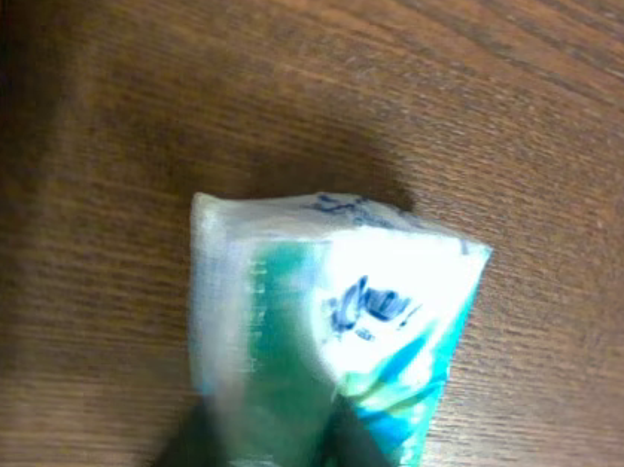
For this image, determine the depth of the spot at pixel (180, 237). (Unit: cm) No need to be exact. 10 cm.
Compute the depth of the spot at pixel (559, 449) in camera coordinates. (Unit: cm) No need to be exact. 14 cm.
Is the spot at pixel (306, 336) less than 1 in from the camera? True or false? False.
